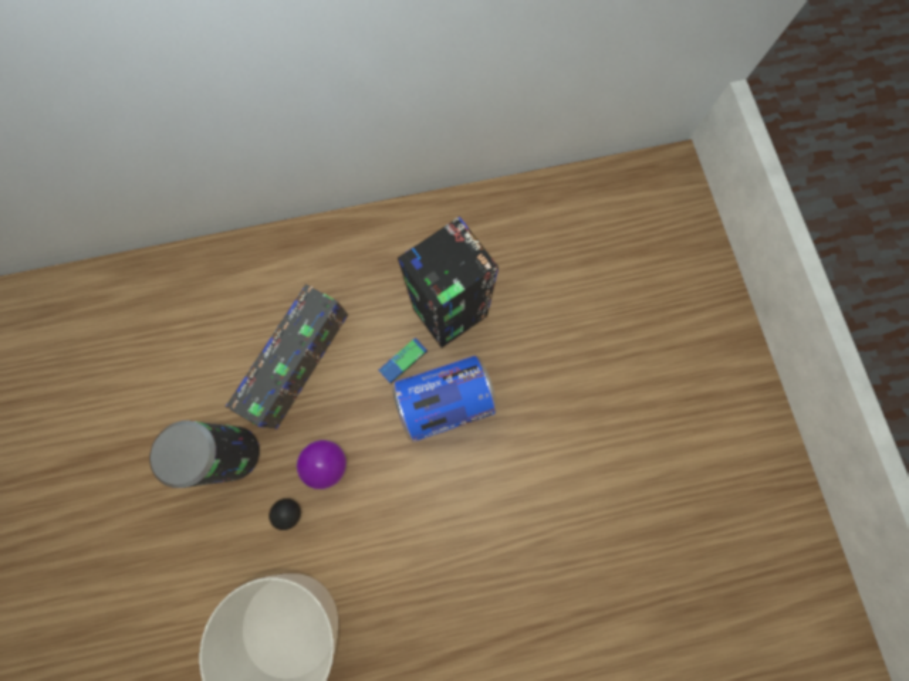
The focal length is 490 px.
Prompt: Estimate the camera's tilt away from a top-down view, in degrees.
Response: 13 degrees

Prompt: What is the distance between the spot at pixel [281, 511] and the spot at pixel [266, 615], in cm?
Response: 12cm

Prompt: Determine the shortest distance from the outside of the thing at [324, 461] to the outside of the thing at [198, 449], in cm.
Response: 6cm

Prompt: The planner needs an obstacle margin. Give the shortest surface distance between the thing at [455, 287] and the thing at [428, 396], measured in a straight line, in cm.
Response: 3cm

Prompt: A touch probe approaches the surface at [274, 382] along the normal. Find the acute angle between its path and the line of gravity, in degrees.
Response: 1 degree

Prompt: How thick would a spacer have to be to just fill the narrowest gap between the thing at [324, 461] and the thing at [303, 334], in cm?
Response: 5cm

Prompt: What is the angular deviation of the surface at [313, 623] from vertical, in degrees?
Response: 90 degrees

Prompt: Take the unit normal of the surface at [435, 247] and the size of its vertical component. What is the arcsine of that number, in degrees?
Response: 90 degrees

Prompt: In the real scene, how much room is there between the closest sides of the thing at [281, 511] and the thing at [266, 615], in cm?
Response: 5cm

